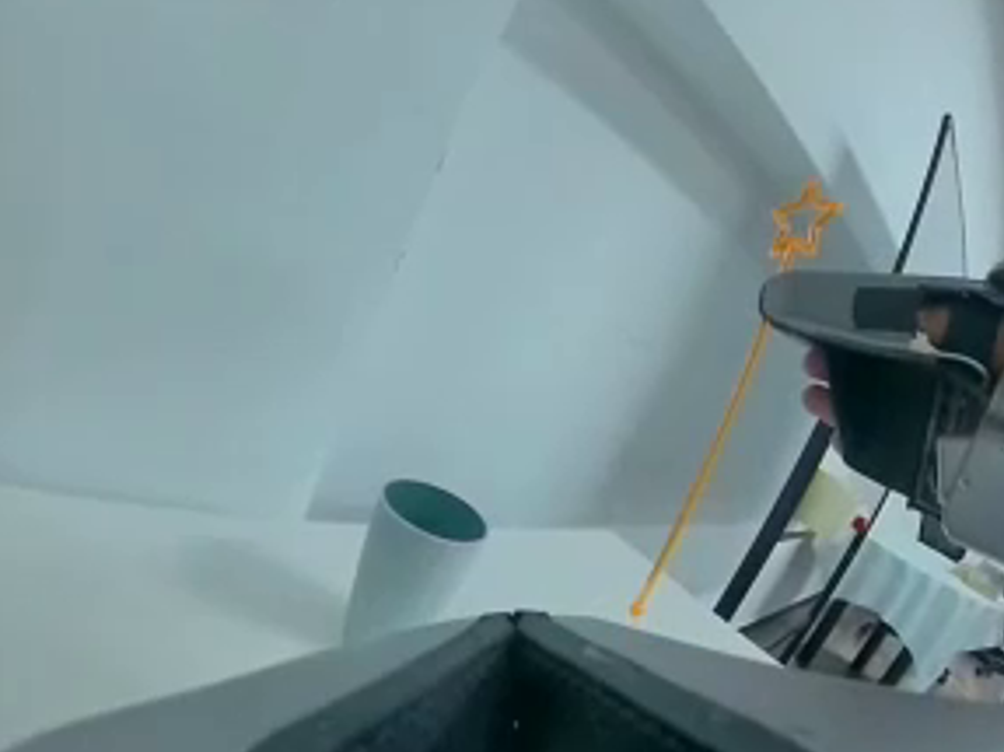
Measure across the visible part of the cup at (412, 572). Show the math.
Real span: about 6.2 cm
Edge pixels: (362, 556), (455, 587)
Span in the image = sqrt((455 - 362)^2 + (587 - 556)^2) = 98 px
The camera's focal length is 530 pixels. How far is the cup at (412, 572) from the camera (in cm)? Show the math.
Depth = focal length * real span / span in the image = 530 * 6.2 / 98 = 33.5 cm
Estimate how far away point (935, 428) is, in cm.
20.0
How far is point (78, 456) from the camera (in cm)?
34.2
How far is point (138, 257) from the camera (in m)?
0.323
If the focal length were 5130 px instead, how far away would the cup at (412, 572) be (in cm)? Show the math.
Depth = focal length * real span / span in the image = 5130 * 6.2 / 98 = 324.6 cm
